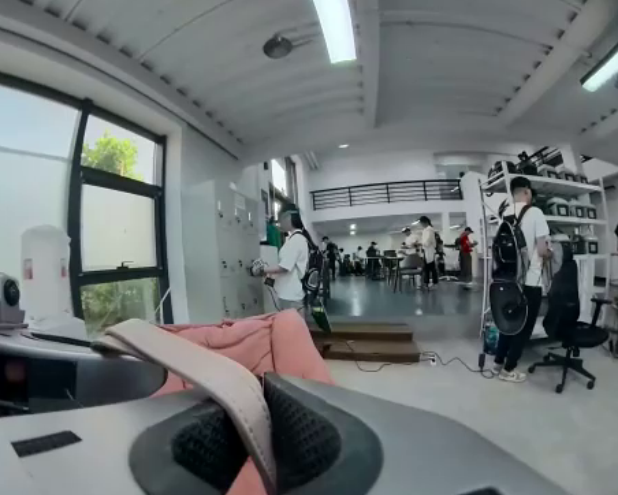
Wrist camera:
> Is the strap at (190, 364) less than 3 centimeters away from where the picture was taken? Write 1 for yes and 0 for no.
0
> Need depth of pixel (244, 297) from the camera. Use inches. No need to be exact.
81 inches
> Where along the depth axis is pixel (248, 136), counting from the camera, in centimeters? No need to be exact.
280 centimeters
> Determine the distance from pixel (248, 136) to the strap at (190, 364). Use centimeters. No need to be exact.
331 centimeters
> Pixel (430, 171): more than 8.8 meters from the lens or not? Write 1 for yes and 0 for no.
0
